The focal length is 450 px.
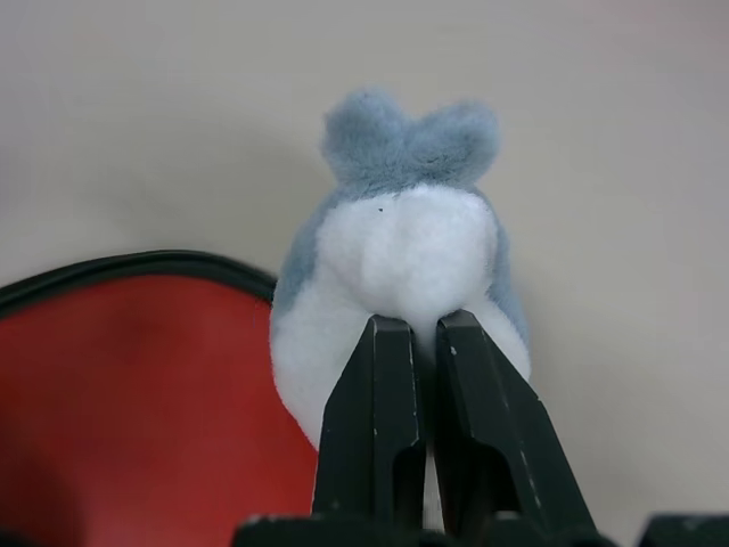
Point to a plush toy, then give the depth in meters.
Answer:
[403,245], 0.089 meters

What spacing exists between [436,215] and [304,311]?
38mm

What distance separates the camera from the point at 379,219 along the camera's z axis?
3.71 inches

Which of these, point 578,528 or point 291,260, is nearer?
point 578,528

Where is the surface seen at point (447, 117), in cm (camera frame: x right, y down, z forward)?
(1.9, -3.3, 9.7)

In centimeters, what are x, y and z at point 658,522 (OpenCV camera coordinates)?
(3.3, 2.8, 5.0)

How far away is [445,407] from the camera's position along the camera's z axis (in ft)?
0.24

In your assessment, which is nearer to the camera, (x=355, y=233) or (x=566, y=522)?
(x=566, y=522)

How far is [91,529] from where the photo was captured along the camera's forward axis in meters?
0.14

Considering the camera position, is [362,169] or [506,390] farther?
[362,169]

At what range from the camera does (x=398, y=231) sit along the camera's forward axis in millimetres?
91

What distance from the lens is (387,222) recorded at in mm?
93

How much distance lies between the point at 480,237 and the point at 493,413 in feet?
0.13

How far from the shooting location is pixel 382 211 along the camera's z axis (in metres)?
0.10

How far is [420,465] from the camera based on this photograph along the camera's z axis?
64 millimetres

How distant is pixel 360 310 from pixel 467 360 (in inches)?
1.18

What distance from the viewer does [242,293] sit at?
17.5 centimetres
